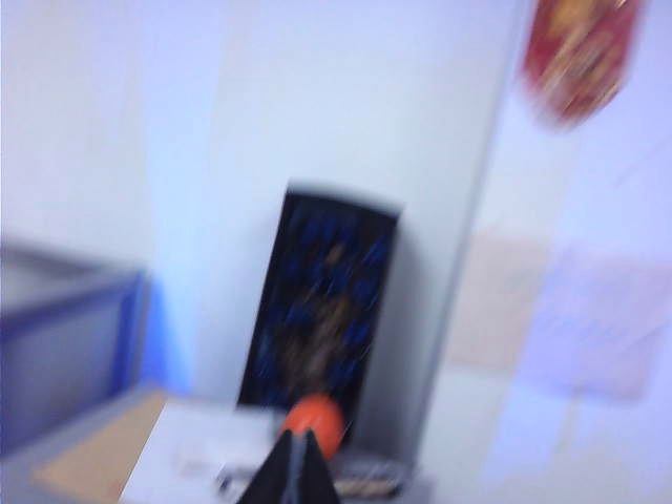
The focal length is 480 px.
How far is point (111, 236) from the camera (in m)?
1.034
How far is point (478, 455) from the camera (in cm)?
76.3
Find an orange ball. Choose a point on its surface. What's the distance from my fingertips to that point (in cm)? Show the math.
Where the fingertips would meet: pixel (297, 436), depth ≈ 9.6 cm
Orange ball: pixel (316, 414), depth ≈ 59.7 cm
Ahead = object depth − fingertip depth = 59.7 − 9.6 = 50.1 cm
Right of the fingertips ≈ -2.3 cm
Down from the fingertips ≈ 16.8 cm
Total distance = √(ahead² + right² + down²) = √(50.1² + (-2.3)² + 16.8²) = 52.9 cm
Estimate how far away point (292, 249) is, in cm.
90.0
